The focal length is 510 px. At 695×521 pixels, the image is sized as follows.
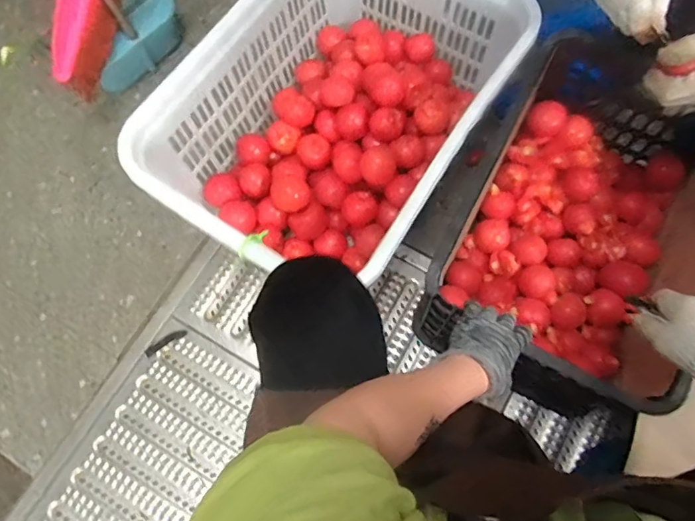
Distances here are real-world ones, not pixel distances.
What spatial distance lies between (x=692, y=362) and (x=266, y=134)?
74.4cm

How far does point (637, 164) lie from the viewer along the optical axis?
0.865 metres

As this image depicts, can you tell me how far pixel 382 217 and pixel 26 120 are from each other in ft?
2.468

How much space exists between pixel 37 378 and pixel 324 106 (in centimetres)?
67.0

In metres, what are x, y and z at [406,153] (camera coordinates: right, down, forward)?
(0.098, -0.177, 0.837)

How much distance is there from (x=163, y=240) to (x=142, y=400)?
0.909ft

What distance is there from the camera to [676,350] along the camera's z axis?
19.55 inches

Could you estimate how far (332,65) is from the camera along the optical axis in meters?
0.949

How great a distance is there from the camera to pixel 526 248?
0.816m

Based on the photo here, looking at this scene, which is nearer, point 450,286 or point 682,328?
point 682,328

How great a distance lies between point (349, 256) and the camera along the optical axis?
0.856 m

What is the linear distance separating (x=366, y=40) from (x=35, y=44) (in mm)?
704

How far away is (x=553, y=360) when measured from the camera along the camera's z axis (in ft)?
1.974

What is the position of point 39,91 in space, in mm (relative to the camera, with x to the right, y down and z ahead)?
(-618, -341, 1047)

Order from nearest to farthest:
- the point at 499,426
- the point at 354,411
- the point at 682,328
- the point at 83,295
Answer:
the point at 354,411
the point at 682,328
the point at 499,426
the point at 83,295

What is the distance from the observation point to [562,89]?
2.824ft

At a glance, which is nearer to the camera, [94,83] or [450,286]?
[450,286]

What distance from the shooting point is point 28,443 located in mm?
843

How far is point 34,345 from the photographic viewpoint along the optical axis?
89.2 cm

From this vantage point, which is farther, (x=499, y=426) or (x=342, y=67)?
(x=342, y=67)

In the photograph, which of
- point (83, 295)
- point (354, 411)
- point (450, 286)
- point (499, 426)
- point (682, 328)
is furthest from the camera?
point (83, 295)

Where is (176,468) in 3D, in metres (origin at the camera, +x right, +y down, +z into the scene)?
(-0.270, 0.330, 0.819)

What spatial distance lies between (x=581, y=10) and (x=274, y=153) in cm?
54.7
